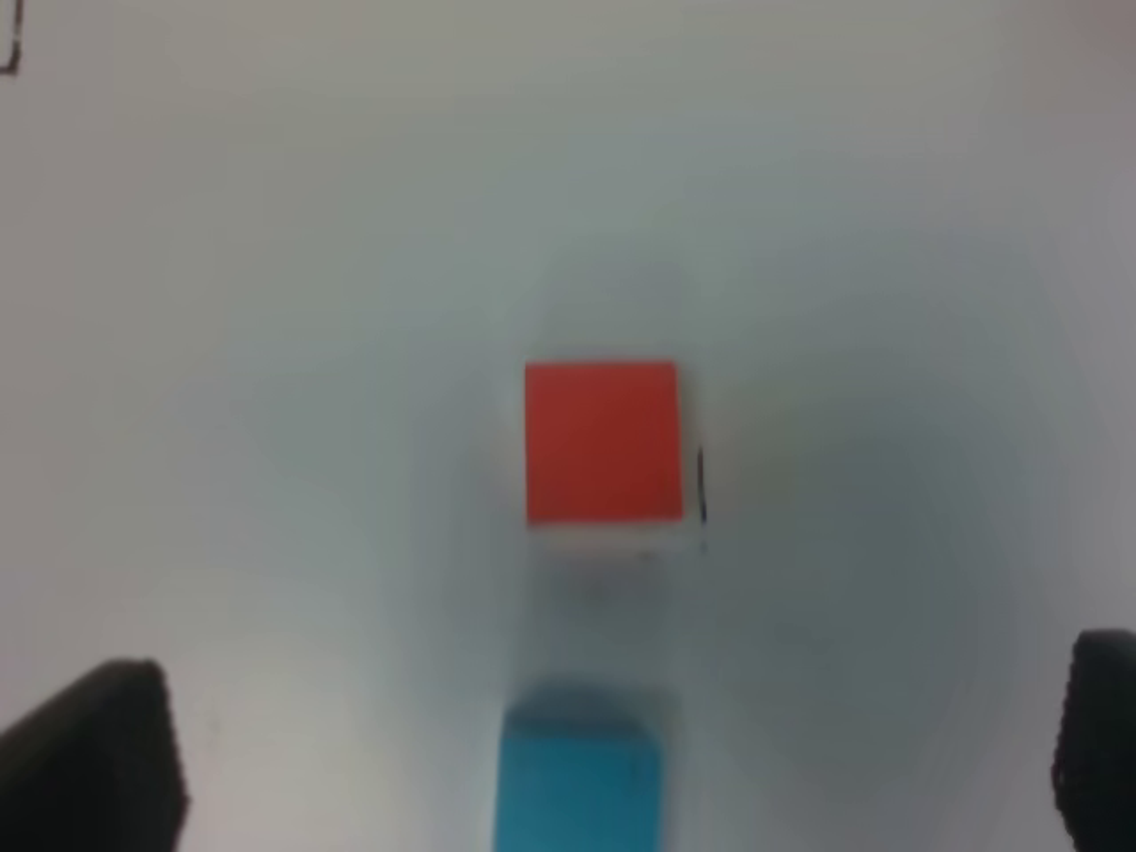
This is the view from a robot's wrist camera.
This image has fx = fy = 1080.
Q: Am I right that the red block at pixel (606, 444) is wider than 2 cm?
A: Yes
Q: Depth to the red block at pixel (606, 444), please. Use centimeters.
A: About 27.2 cm
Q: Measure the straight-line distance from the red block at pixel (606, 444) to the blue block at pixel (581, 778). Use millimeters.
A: About 81 mm
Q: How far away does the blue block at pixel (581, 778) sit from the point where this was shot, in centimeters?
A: About 26.2 cm
